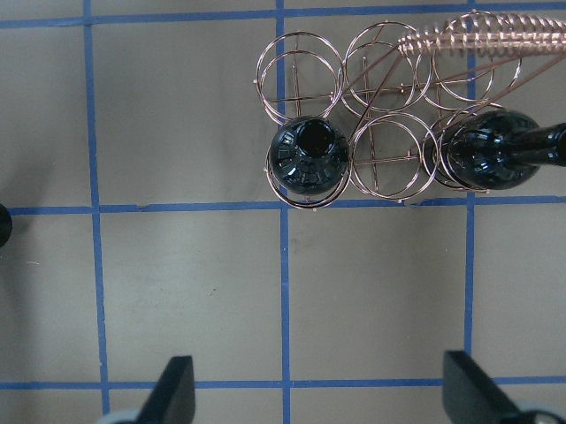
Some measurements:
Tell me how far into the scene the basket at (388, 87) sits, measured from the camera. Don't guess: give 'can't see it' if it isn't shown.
51.1 cm.
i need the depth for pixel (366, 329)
53.8 cm.
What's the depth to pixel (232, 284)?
53.7 cm.
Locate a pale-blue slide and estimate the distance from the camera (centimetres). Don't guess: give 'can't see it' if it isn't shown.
can't see it
